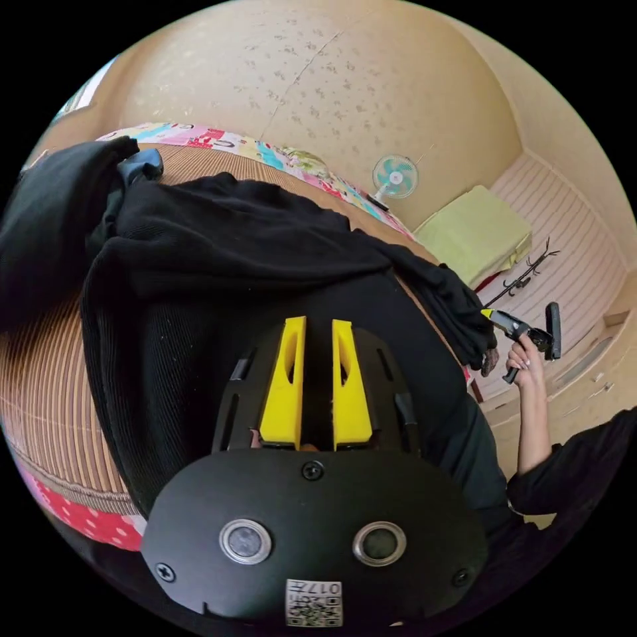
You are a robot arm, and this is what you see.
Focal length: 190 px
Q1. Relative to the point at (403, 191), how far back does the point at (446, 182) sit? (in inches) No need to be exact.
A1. 7

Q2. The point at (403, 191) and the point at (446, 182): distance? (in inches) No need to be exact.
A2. 30

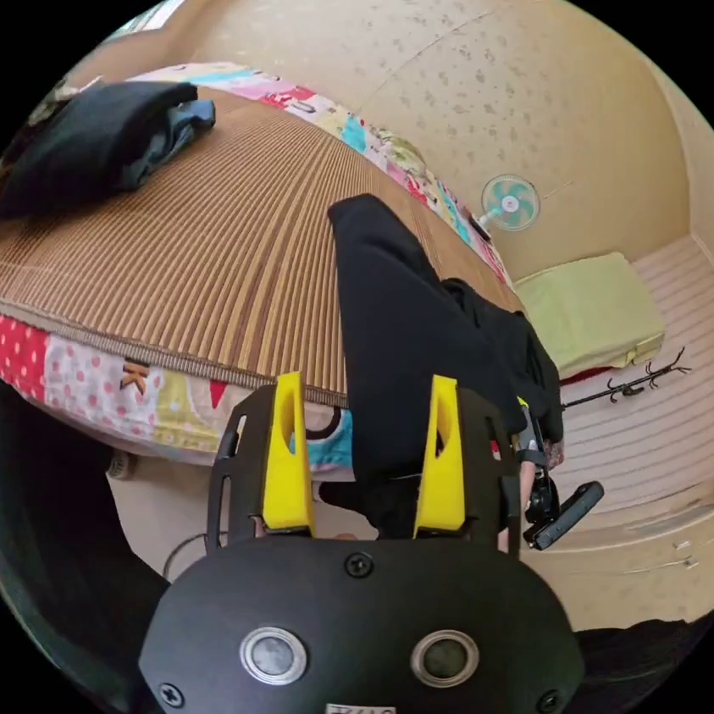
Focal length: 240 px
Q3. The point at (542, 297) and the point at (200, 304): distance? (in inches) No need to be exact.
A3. 79

